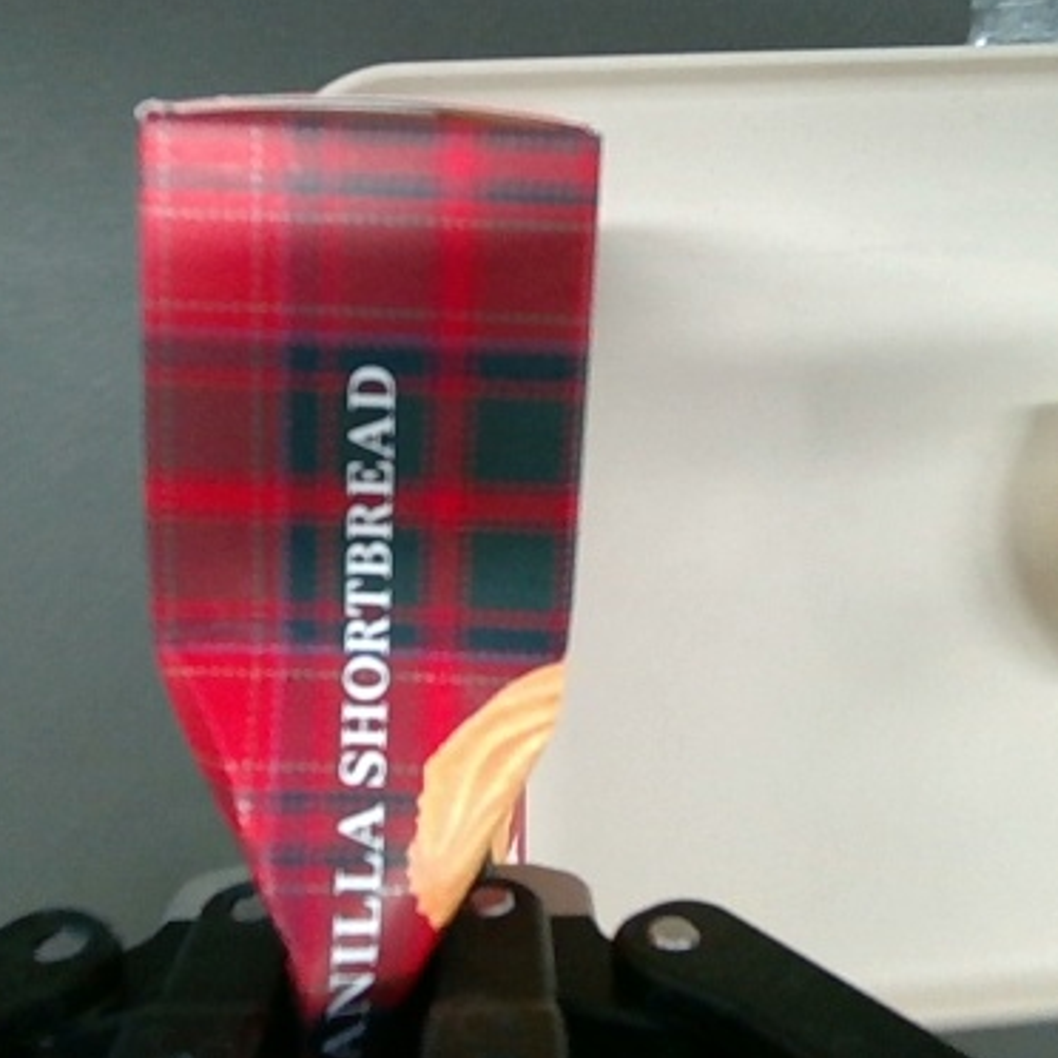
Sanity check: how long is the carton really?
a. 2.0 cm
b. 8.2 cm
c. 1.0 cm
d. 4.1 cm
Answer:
b.
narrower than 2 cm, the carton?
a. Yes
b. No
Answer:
b.
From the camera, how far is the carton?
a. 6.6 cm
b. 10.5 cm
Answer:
b.
